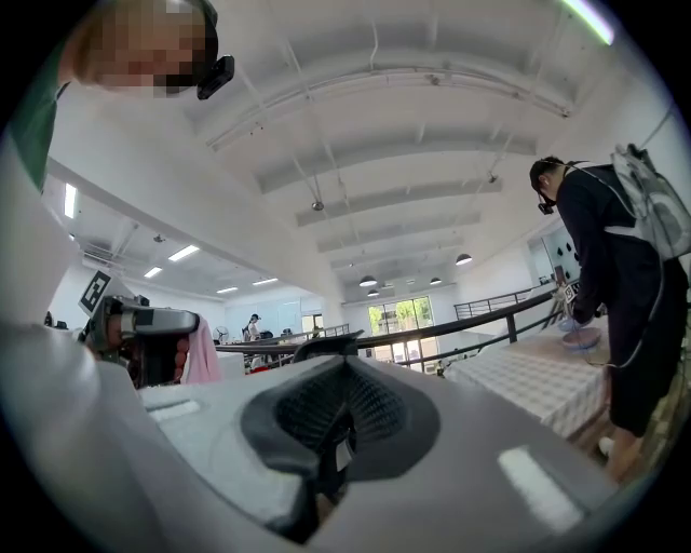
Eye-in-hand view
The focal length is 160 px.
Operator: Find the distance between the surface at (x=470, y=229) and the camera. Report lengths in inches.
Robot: 200.7 in or so.
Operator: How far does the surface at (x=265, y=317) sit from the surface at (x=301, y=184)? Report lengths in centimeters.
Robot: About 552.0 cm.
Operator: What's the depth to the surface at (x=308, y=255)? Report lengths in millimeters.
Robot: Looks like 4794 mm.
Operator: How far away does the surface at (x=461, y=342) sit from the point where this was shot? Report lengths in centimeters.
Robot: The camera is 701.8 cm from the surface at (x=461, y=342).
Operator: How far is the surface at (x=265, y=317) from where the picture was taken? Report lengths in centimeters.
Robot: I'd say 632.1 cm.
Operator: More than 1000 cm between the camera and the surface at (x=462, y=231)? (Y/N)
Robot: N
